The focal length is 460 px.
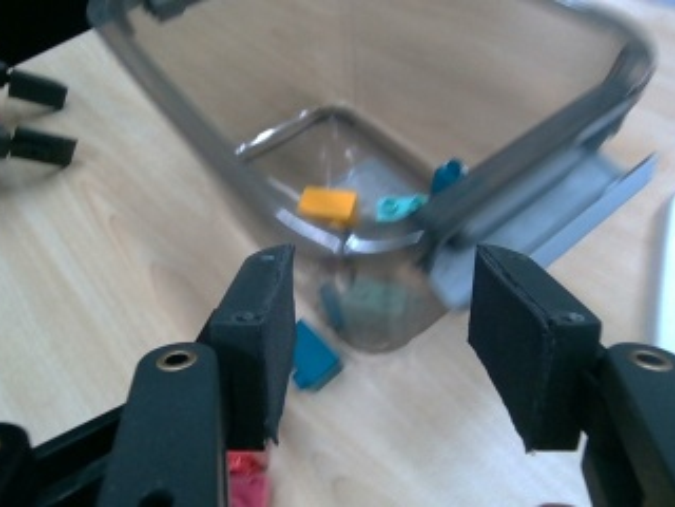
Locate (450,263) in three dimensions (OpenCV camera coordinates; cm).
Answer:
(3.7, 0.3, 15.1)

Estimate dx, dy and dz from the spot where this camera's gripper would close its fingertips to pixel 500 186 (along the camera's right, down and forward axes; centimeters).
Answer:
(3.9, -2.7, 2.8)

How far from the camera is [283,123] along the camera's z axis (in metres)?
0.358

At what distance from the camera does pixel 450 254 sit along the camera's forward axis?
0.493 ft

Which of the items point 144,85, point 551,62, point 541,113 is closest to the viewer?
point 144,85

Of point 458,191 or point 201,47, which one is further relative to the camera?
point 201,47

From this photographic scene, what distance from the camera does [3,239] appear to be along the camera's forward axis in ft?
1.063

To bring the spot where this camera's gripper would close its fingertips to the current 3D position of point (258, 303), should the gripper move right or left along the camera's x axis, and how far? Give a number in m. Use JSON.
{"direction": "left", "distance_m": 0.025}

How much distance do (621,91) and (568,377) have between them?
127 mm

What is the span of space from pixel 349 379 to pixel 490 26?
0.196m

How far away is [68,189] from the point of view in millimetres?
347

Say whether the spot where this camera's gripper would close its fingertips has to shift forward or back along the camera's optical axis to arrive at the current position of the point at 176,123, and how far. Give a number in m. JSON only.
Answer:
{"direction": "forward", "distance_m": 0.056}

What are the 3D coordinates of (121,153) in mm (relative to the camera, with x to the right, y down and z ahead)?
(-170, -79, 364)

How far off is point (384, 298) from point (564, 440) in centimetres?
11.5

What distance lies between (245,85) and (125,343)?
0.192 m

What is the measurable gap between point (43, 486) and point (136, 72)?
0.173 meters

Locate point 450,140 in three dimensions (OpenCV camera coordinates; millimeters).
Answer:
(78, -78, 313)

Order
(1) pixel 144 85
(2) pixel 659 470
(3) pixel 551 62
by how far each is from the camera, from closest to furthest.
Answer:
1. (2) pixel 659 470
2. (1) pixel 144 85
3. (3) pixel 551 62

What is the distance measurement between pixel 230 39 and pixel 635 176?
0.255 meters

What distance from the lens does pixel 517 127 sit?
0.834 ft

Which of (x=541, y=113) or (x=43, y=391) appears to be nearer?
(x=541, y=113)

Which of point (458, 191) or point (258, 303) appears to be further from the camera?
point (458, 191)

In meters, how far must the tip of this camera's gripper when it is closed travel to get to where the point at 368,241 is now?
0.019

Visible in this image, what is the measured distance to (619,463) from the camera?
64 millimetres

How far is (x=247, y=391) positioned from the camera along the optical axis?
75 mm

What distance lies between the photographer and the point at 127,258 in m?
0.301

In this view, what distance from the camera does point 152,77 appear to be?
186 millimetres
